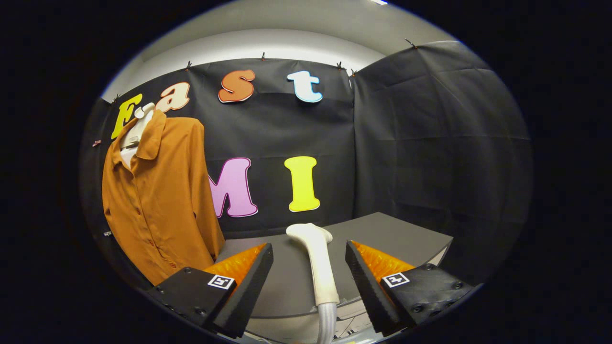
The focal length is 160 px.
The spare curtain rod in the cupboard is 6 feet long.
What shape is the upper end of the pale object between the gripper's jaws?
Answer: Its upper end is a T shape, with a rounded crosspiece on top of a long stem.
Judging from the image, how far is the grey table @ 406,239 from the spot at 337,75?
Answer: About 44.8 inches
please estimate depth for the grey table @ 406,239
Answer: About 11.7 inches
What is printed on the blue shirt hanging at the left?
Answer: The shirt hanging at the left is not blue but brownish orange, and no print can be seen on it.
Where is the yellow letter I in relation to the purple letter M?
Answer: Just right of the M
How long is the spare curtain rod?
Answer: 6 feet
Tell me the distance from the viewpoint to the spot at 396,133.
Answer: About 27.0 inches
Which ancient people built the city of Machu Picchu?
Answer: The Inca built Machu Picchu in the 15th century.
